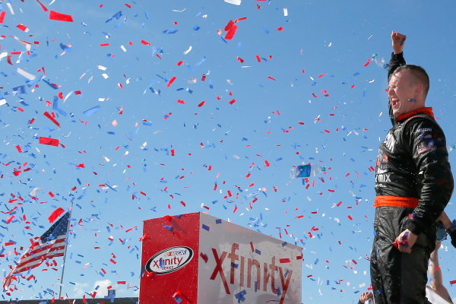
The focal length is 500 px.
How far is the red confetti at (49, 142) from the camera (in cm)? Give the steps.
Opposite edges: (38, 139), (59, 143)
Actual size ≈ 30.6 cm
Apparent size = sqrt((59 - 38)^2 + (143 - 139)^2) = 21 px
Depth = focal length * actual size / apparent size = 500 * 30.6 / 21 = 728.6 cm
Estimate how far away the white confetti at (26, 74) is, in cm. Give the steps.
Opposite edges: (16, 69), (35, 79)
Actual size ≈ 27.6 cm
Apparent size = sqrt((35 - 16)^2 + (79 - 69)^2) = 21 px
Depth = focal length * actual size / apparent size = 500 * 27.6 / 21 = 657.1 cm
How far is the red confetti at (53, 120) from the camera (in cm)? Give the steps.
Opposite edges: (44, 112), (60, 126)
Actual size ≈ 29.9 cm
Apparent size = sqrt((60 - 44)^2 + (126 - 112)^2) = 21 px
Depth = focal length * actual size / apparent size = 500 * 29.9 / 21 = 711.9 cm
